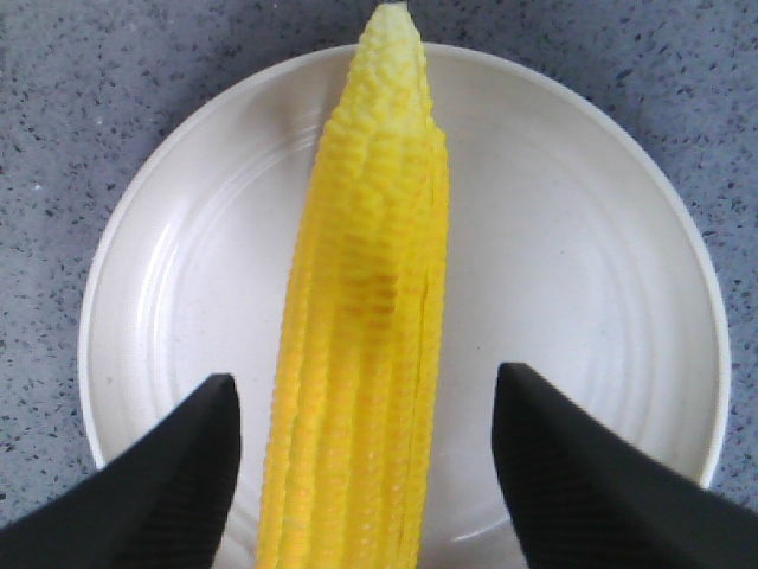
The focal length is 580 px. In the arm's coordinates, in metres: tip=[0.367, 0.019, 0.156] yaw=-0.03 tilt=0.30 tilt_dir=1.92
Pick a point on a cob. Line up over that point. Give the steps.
Cob: at (361, 328)
Going straight down, the gripper lands at: (375, 372)
Gap right in the picture ≈ -0.003 m
Gap up in the picture ≈ 0.010 m
Picture right, in the arm's axes = (cos(yaw), sin(yaw)) = (cos(-0.03), sin(-0.03)) = (1.000, -0.030)
Picture up, in the arm's axes = (-sin(yaw), cos(yaw)) = (0.030, 1.000)
Move = gap right × picture right + gap up × picture up = -0.003 × (1.000, -0.030) + 0.010 × (0.030, 1.000) = (-0.003, 0.010) m
Goal = tip + move = (0.367, 0.019) + (-0.003, 0.010) = (0.364, 0.029) m
Length of the move = √((-0.003)² + 0.010²) = 0.010 m
Lined up before the move (within 0.02 m)? 0.010 < 0.02, so yes
